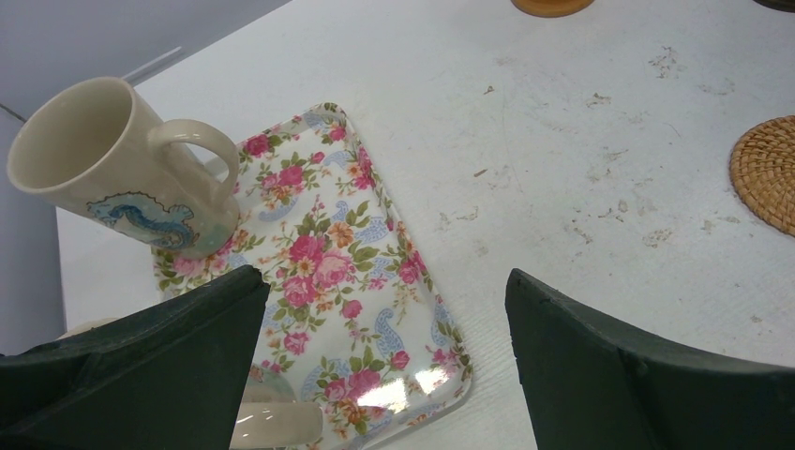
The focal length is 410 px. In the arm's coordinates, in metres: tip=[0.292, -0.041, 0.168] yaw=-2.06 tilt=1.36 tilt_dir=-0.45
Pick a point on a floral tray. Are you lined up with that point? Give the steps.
Floral tray: pixel (360, 342)
Going straight down, the gripper lands at: (434, 353)
Offset right in the image ≈ -0.056 m
Offset up in the image ≈ 0.009 m
Image right, in the arm's axes = (cos(yaw), sin(yaw)) = (cos(-2.06), sin(-2.06)) = (-0.470, -0.883)
Image up, in the arm's axes = (-sin(yaw), cos(yaw)) = (0.883, -0.470)
Move = offset right × image right + offset up × image up = -0.056 × (-0.470, -0.883) + 0.009 × (0.883, -0.470) = (0.034, 0.045) m
New position = tip + move = (0.292, -0.041) + (0.034, 0.045) = (0.326, 0.004) m
Length of the move = √(0.034² + 0.045²) = 0.056 m
Lined up (within 0.02 m)? 0.056 ≥ 0.02, so no
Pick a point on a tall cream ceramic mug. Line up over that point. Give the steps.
Tall cream ceramic mug: pixel (142, 199)
Going straight down, the gripper lands at: (434, 353)
Offset right in the image ≈ -0.185 m
Offset up in the image ≈ 0.088 m
Image right, in the arm's axes = (cos(yaw), sin(yaw)) = (cos(-2.06), sin(-2.06)) = (-0.470, -0.883)
Image up, in the arm's axes = (-sin(yaw), cos(yaw)) = (0.883, -0.470)
Move = offset right × image right + offset up × image up = -0.185 × (-0.470, -0.883) + 0.088 × (0.883, -0.470) = (0.165, 0.122) m
New position = tip + move = (0.292, -0.041) + (0.165, 0.122) = (0.457, 0.081) m
Length of the move = √(0.165² + 0.122²) = 0.205 m
Lined up before the move (within 0.02 m)? 0.205 ≥ 0.02, so no
